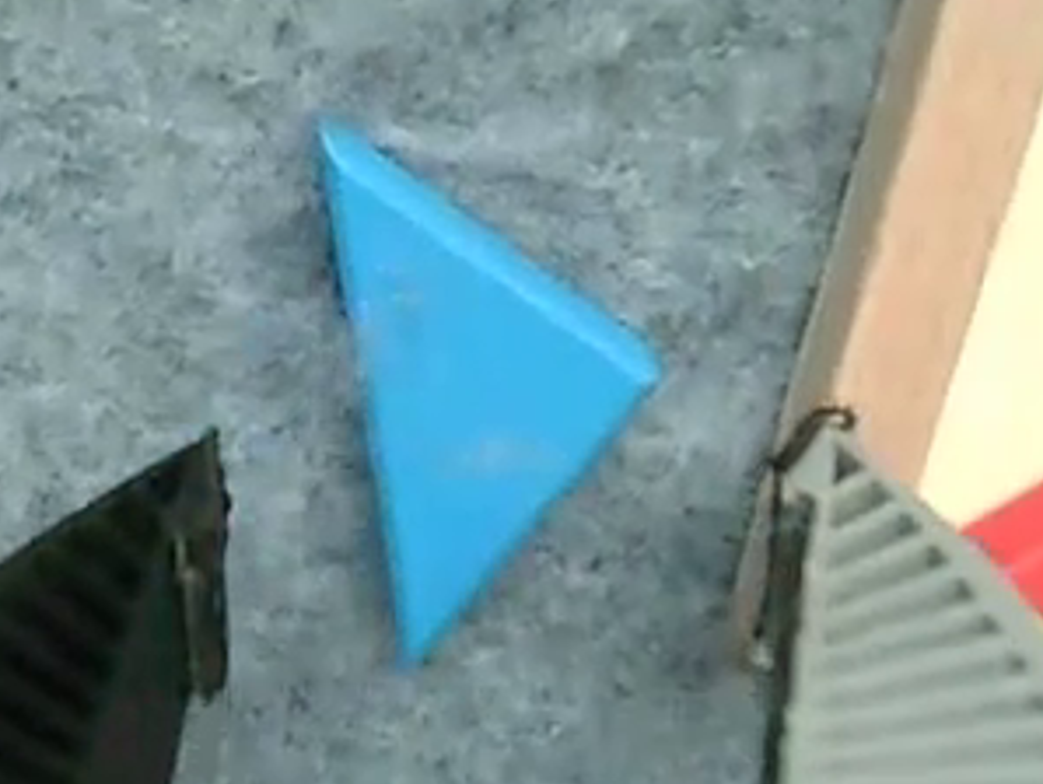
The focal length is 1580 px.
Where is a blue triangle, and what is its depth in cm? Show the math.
Pixel: (474, 379)
Edge pixels: (362, 391), (646, 344)
Apparent size = sqrt((646 - 362)**2 + (391 - 344)**2) = 288 px
Actual size ~ 2.4 cm
Depth = focal length * actual size / apparent size = 1580 * 2.4 / 288 = 13.2 cm
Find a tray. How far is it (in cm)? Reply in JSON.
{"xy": [978, 12], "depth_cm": 12.0}
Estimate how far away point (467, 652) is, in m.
0.144
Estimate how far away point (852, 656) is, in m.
0.097
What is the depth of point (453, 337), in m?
0.129
